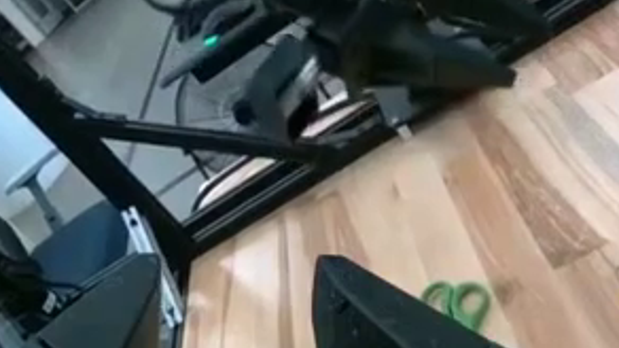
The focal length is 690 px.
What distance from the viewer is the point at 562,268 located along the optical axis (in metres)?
0.531

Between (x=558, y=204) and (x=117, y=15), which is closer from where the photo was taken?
(x=558, y=204)

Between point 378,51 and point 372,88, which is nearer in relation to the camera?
point 378,51

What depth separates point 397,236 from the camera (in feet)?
2.180

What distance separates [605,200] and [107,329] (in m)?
0.535

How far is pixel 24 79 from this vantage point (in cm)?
72.0

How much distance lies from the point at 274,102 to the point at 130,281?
0.825ft

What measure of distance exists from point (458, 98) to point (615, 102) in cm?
17.5

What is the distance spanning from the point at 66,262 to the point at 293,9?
1.715 meters

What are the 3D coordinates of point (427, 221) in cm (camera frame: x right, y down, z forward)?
(10.2, 4.3, 65.6)

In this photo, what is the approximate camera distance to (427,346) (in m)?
0.077

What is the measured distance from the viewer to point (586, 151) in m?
0.607

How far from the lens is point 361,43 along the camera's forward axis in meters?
0.335

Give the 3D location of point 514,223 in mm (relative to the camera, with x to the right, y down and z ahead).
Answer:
(159, 40, 592)

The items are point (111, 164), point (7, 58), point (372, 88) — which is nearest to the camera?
point (372, 88)

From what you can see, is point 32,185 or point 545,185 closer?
point 545,185

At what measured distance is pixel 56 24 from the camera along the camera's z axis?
495.7 cm

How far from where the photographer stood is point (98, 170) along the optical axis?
782mm

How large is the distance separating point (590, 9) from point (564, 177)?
0.236 metres

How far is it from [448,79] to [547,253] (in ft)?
0.818

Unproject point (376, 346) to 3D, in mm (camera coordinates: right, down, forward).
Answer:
(7, 20, 82)

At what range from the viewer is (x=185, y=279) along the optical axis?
841 mm

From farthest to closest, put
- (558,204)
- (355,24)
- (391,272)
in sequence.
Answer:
1. (391,272)
2. (558,204)
3. (355,24)
